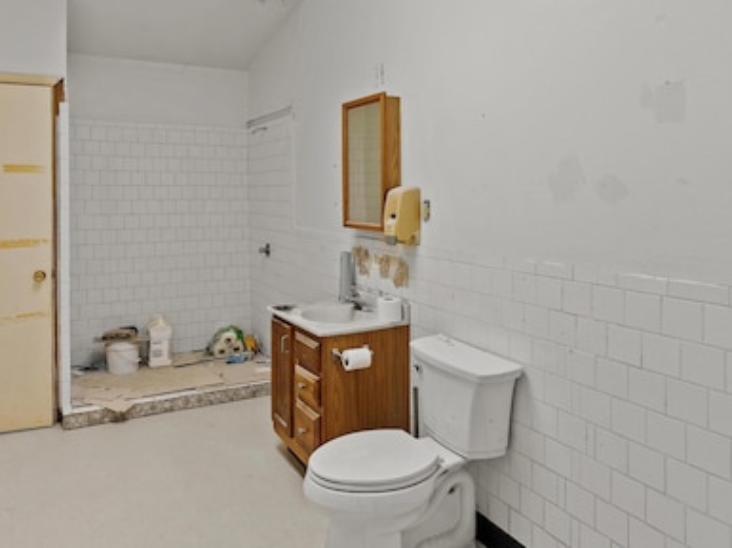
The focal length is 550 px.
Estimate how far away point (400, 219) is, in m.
2.582
